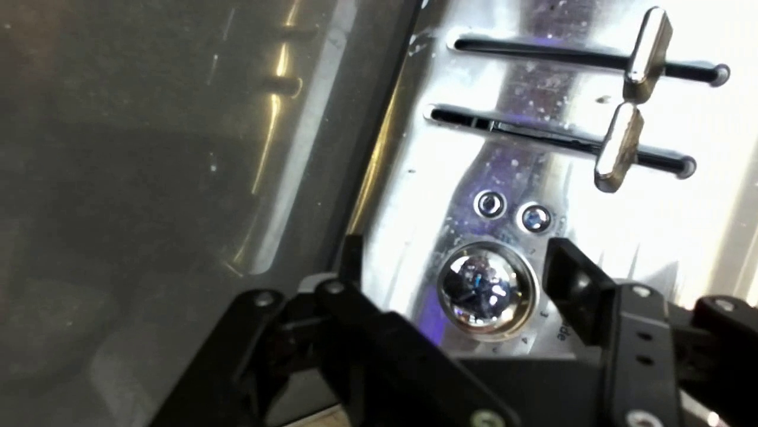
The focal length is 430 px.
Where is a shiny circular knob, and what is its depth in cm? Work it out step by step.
Location: (488, 288)
Endpoints: (448, 261), (527, 318)
Size in the image = √((527 − 448)² + (318 − 261)²) = 97 px
Physical size ≈ 3.8 cm
Depth = focal length × physical size ÷ size in the image = 430 × 3.8 ÷ 97 = 16.8 cm
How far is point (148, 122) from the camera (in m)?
0.160
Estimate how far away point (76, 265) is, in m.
0.155
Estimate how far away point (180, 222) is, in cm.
18.1
